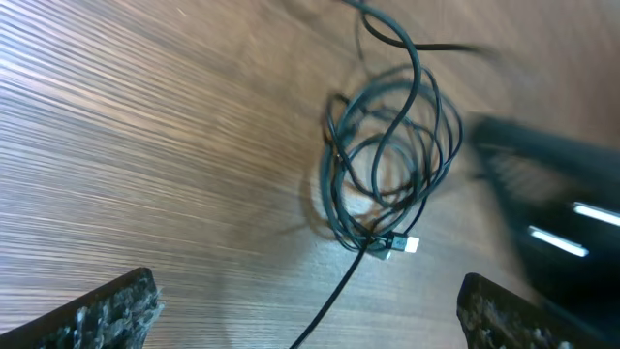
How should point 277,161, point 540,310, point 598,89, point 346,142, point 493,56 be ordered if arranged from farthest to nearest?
1. point 598,89
2. point 493,56
3. point 346,142
4. point 277,161
5. point 540,310

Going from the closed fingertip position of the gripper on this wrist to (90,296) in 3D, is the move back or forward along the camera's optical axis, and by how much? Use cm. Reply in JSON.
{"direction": "back", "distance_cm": 2.4}

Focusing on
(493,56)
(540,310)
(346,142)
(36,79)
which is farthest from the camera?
(493,56)

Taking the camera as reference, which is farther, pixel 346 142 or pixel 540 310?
pixel 346 142

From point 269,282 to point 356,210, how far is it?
8.7 centimetres

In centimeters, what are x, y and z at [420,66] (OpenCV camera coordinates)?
(9.4, -9.3, 26.6)

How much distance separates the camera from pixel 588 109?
0.475 meters

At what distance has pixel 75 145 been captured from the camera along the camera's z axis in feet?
0.494

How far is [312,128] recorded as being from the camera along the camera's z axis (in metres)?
0.220

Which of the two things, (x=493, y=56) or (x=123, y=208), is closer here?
(x=123, y=208)

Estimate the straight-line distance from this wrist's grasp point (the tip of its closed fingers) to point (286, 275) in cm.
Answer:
13.6

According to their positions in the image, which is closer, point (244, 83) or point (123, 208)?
point (123, 208)

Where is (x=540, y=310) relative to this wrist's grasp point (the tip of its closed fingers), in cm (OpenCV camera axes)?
(5.2, -0.4, -2.6)

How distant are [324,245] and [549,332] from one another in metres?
0.183

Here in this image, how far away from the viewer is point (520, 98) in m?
0.366

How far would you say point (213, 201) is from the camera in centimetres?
19.0

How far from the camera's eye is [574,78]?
0.436 metres

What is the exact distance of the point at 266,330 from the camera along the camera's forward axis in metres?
0.222

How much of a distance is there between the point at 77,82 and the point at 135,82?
0.025m

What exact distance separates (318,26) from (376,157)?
10.8 cm

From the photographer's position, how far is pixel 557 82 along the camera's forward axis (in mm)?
410

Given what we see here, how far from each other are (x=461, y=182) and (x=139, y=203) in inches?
11.54

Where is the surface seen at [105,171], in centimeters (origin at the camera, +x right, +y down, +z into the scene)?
(-10.4, -0.2, 15.8)

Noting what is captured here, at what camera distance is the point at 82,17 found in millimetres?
146

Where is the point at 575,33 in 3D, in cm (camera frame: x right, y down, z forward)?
(35.9, -19.2, 42.0)

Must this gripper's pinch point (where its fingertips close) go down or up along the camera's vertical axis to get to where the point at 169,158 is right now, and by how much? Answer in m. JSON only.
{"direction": "up", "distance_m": 0.043}

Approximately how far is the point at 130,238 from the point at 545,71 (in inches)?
18.90
